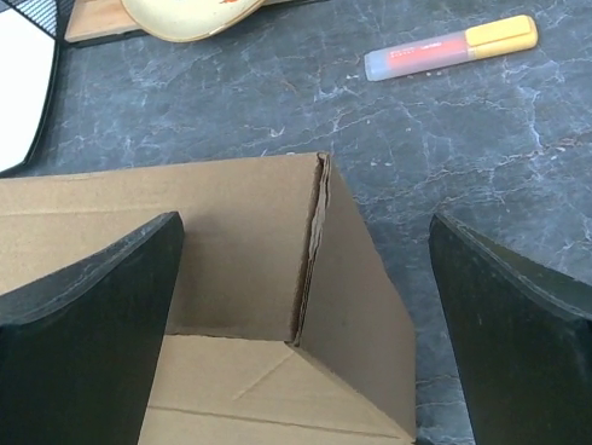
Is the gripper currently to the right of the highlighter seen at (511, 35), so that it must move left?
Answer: no
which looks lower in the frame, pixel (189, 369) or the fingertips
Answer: pixel (189, 369)
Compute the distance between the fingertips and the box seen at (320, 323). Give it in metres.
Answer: 0.030 m
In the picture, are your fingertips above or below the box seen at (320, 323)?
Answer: above
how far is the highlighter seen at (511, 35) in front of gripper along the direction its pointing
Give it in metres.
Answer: 0.182 m
